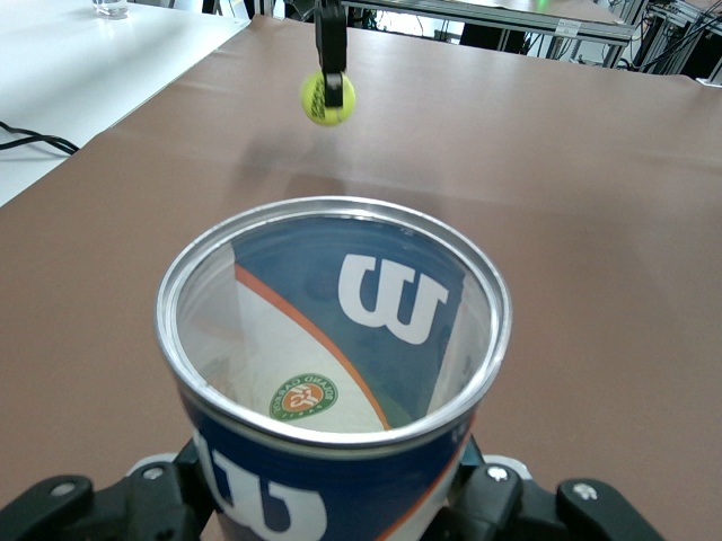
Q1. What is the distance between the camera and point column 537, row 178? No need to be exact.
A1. About 60 cm

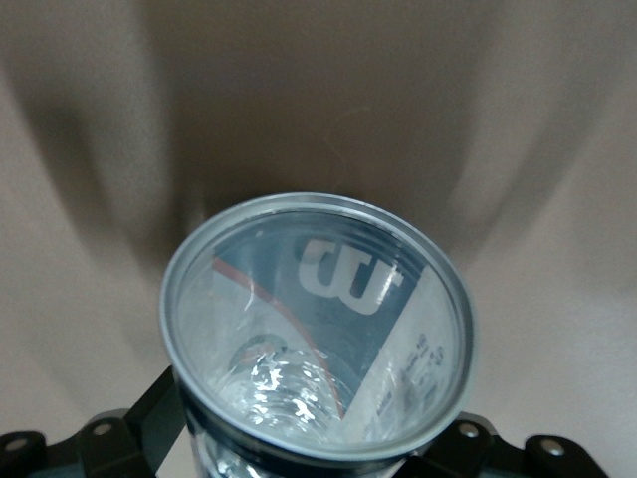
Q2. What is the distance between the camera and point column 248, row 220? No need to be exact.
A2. About 12 cm

